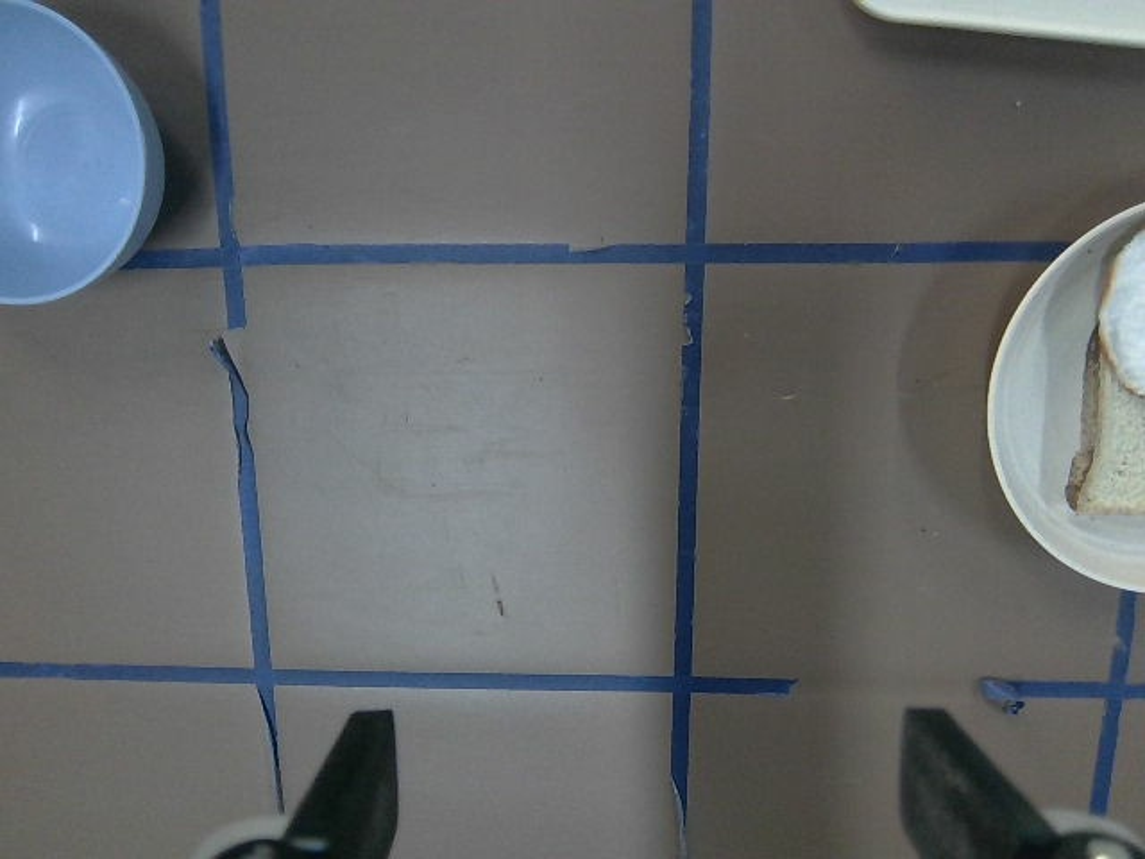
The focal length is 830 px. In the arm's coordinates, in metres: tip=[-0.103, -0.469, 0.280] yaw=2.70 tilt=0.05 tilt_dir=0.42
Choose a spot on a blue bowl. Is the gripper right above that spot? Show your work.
Blue bowl: at (81, 151)
Spot straight below the gripper: (623, 457)
Offset right in the picture ≈ -0.269 m
Offset up in the picture ≈ 0.164 m
Picture right, in the arm's axes = (cos(yaw), sin(yaw)) = (cos(2.70), sin(2.70)) = (-0.904, 0.427)
Picture up, in the arm's axes = (-sin(yaw), cos(yaw)) = (-0.427, -0.904)
Move = offset right × picture right + offset up × picture up = -0.269 × (-0.904, 0.427) + 0.164 × (-0.427, -0.904) = (0.173, -0.263) m
New position = tip + move = (-0.103, -0.469) + (0.173, -0.263) = (0.070, -0.732) m
Distance to move = √(0.173² + (-0.263)²) = 0.315 m
Lined up (within 0.02 m)? 0.315 ≥ 0.02, so no
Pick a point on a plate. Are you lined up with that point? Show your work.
Plate: at (1040, 362)
Spot straight below the gripper: (623, 457)
Offset right in the picture ≈ 0.212 m
Offset up in the picture ≈ 0.046 m
Picture right, in the arm's axes = (cos(yaw), sin(yaw)) = (cos(2.70), sin(2.70)) = (-0.904, 0.427)
Picture up, in the arm's axes = (-sin(yaw), cos(yaw)) = (-0.427, -0.904)
Move = offset right × picture right + offset up × picture up = 0.212 × (-0.904, 0.427) + 0.046 × (-0.427, -0.904) = (-0.211, 0.049) m
New position = tip + move = (-0.103, -0.469) + (-0.211, 0.049) = (-0.314, -0.420) m
Distance to move = √((-0.211)² + 0.049²) = 0.217 m
Lined up (within 0.02 m)? 0.217 ≥ 0.02, so no
